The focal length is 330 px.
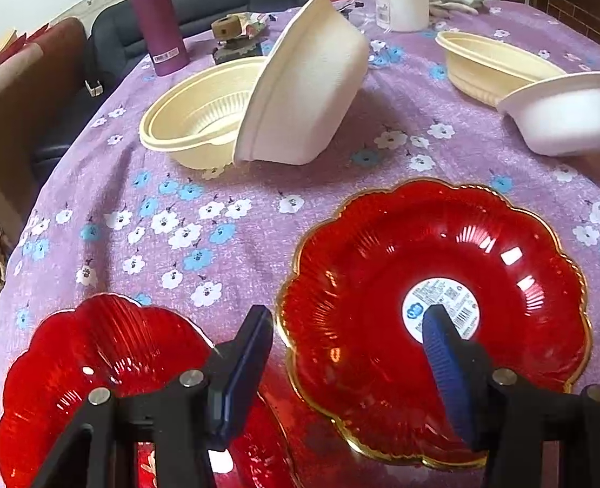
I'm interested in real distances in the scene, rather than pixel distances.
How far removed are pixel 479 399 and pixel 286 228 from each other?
0.174m

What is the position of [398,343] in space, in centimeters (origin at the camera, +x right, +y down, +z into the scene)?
(5.0, 5.3, 16.3)

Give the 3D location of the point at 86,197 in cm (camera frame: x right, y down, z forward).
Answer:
(-21.4, -4.1, 27.8)

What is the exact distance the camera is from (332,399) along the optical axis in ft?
0.437

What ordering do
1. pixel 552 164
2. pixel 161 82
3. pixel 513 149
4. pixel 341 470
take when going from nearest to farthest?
pixel 341 470, pixel 552 164, pixel 513 149, pixel 161 82

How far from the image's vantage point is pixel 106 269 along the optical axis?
0.232 meters

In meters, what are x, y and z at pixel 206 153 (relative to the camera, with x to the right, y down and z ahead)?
(-0.070, -0.064, 0.230)

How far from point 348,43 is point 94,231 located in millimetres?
241

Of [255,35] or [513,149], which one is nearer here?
[513,149]

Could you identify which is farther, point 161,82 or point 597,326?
point 161,82

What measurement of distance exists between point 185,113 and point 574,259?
1.157ft

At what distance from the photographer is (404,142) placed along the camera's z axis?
250 millimetres

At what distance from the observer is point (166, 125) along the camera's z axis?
0.278 m

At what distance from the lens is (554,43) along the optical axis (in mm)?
333

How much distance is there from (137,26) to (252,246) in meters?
1.498

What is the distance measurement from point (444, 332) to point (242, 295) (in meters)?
0.133

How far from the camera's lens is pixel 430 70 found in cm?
30.2

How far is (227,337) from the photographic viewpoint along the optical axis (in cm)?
18.4

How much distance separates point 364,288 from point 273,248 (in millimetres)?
67

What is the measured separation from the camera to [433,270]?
0.593 ft

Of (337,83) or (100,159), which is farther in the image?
(100,159)

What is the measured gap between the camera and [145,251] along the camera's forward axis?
23.8 centimetres

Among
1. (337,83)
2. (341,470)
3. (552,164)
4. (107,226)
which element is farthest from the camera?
(107,226)
